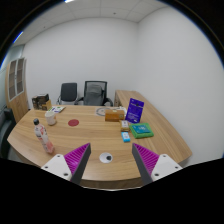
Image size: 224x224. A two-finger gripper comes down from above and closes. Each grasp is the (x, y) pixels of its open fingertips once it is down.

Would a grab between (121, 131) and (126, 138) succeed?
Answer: No

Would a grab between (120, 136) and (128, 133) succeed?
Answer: Yes

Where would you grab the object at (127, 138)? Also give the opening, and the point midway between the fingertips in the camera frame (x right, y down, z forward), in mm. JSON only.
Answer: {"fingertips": [[119, 139], [131, 137]], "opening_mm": 81, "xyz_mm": [87, 174, 539]}

